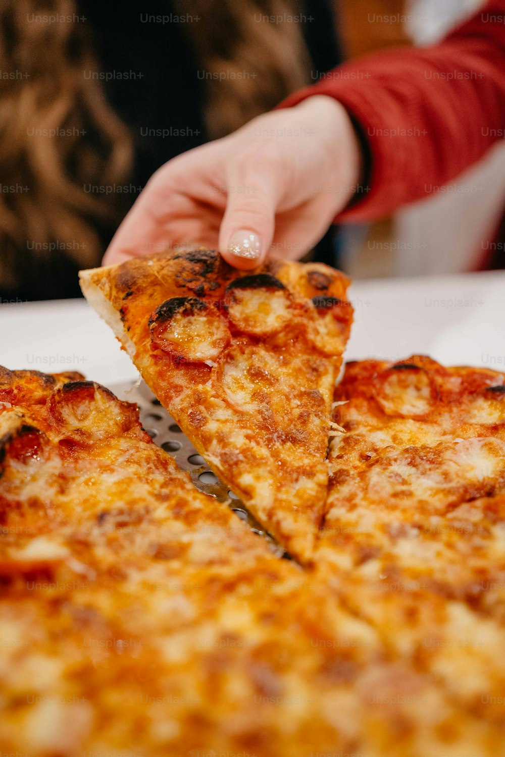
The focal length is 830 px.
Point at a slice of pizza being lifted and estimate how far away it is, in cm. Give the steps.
Location: (239, 369)
Endpoints: (164, 254), (323, 508)
Size in the image = sqrt((323 - 164)^2 + (508 - 254)^2) = 300 px
True size: about 14.1 cm
Distance = focal length * true size / size in the image = 830 * 14.1 / 300 = 39.0 cm
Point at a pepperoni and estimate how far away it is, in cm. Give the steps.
Location: (189, 329)
Endpoints: (150, 317), (229, 341)
Size in the image = sqrt((229 - 150)^2 + (341 - 317)^2) = 83 px
True size: about 3.9 cm
Distance = focal length * true size / size in the image = 830 * 3.9 / 83 = 39.0 cm
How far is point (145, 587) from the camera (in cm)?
30.2
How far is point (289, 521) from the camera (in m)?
0.332
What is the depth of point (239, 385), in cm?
38.2
